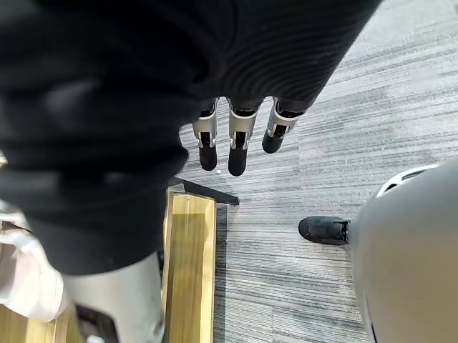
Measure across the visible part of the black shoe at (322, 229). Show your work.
Real size ≈ 6.3 cm
Edge pixels: (322, 243), (324, 216)
Size in the image = √((324 − 322)² + (243 − 216)²) = 27 px
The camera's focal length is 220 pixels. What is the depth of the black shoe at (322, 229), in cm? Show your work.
Distance from the camera = focal length × real size ÷ size in the image = 220 × 6.3 ÷ 27 = 51.3 cm
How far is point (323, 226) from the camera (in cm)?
49.9
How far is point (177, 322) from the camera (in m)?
0.543
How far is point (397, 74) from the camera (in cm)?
50.2
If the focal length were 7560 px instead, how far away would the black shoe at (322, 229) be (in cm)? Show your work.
Distance from the camera = focal length × real size ÷ size in the image = 7560 × 6.3 ÷ 27 = 1764.0 cm
